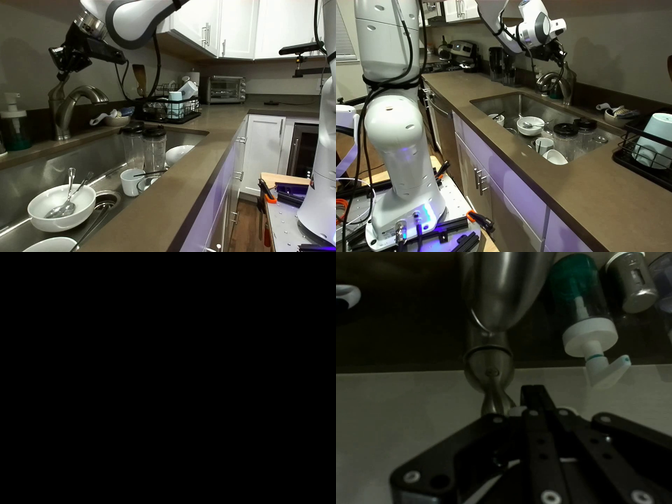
Which one's nearer, the surface at column 460, row 325 or the handle @ column 495, row 397?
handle @ column 495, row 397
What is the true 3D distance from the surface at column 349, row 420 to the handle @ column 495, row 397? Report lengths in inches. Number only.
8.6
what depth is the surface at column 666, row 327 at
Report lengths in inches. Number only.
13.3
If I'm looking through this camera, how far away is the surface at column 540, row 490? Report lengths in inches. Number only.
2.8
What's the distance from my viewpoint to the surface at column 419, row 367? Report lengths in inches. Number only.
13.9
Along the viewing direction, how far away is the surface at column 540, row 361? Report lengths in inches. Number only.
14.7
If I'm looking through this camera, how far away is the surface at column 349, row 420? Report lengths in inches. Number only.
12.5
